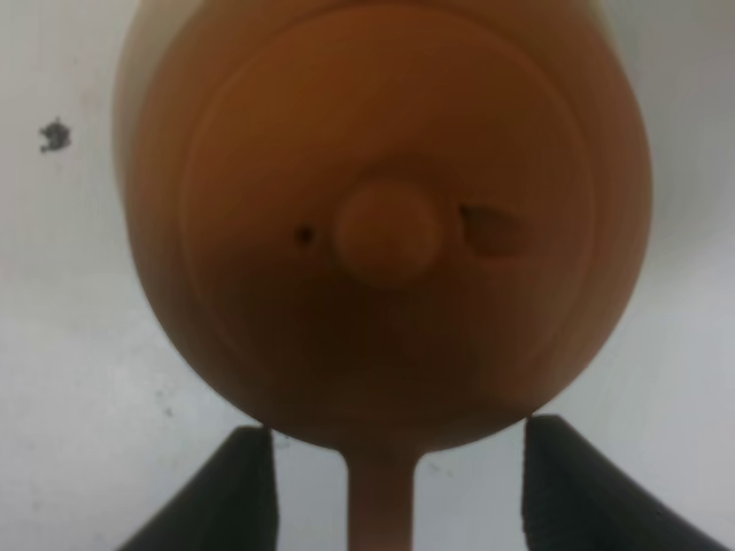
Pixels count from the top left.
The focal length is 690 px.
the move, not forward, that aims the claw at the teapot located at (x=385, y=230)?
left: 0.2 centimeters and up: 4.5 centimeters
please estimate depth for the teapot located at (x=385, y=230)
9.2 centimeters
